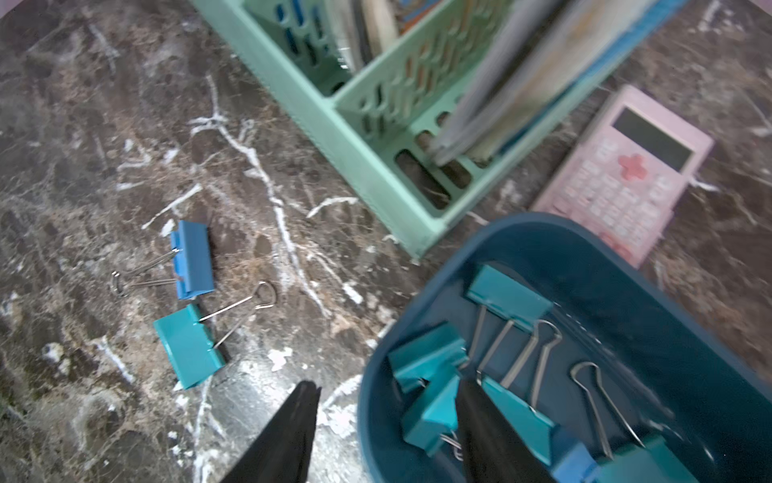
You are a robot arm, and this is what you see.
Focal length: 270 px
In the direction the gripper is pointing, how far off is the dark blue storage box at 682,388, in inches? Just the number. 2.1
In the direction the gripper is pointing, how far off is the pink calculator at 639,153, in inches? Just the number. 6.0
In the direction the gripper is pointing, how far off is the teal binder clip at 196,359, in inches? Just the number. 2.9
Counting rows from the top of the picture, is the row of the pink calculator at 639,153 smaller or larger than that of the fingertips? smaller
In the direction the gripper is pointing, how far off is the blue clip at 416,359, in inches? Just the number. 2.6
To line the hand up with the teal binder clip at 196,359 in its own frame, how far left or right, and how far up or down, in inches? left by 5.2 and down by 2.6
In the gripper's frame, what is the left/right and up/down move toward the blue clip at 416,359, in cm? right by 2.1 and down by 5.7
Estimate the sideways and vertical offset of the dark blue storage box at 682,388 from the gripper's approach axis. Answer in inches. right by 7.3 and down by 2.5
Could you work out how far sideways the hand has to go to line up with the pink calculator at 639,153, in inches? right by 7.6
